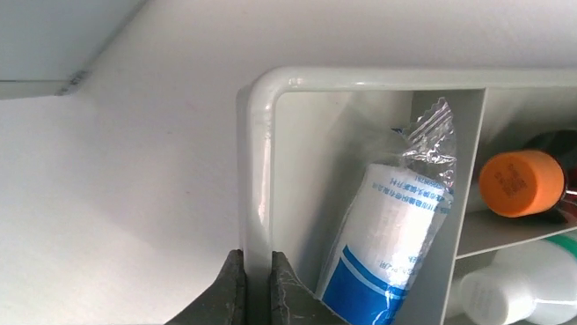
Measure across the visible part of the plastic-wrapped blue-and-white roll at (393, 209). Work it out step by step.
Actual span: about 3.3 cm
Opposite edges: (358, 191), (436, 231)
Span in pixels = sqrt((436 - 358)^2 + (231 - 191)^2) = 88 px
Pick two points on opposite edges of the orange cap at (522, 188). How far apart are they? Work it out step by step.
Actual span: about 2.7 cm
Opposite edges: (516, 151), (527, 214)
Span in pixels = sqrt((527 - 516)^2 + (214 - 151)^2) = 64 px
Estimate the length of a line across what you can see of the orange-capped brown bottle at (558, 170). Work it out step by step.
Actual span: about 4.2 cm
Opposite edges: (555, 131), (562, 221)
Span in pixels = sqrt((562 - 555)^2 + (221 - 131)^2) = 90 px
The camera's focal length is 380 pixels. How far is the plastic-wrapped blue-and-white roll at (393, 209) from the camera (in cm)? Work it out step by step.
Distance = focal length * actual span / span in pixels = 380 * 3.3 / 88 = 14.2 cm
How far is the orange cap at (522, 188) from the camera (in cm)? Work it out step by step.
Distance = focal length * actual span / span in pixels = 380 * 2.7 / 64 = 16.0 cm
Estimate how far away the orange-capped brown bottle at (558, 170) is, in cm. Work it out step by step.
Distance = focal length * actual span / span in pixels = 380 * 4.2 / 90 = 17.7 cm
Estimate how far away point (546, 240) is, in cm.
19.4
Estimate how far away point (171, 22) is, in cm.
17.6
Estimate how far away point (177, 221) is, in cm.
20.8
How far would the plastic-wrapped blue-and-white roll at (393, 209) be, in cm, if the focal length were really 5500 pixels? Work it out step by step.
Distance = focal length * actual span / span in pixels = 5500 * 3.3 / 88 = 206.2 cm
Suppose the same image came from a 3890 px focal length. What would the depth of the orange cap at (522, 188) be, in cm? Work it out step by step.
Distance = focal length * actual span / span in pixels = 3890 * 2.7 / 64 = 164.1 cm
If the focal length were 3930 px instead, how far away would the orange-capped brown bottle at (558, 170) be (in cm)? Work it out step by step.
Distance = focal length * actual span / span in pixels = 3930 * 4.2 / 90 = 183.4 cm
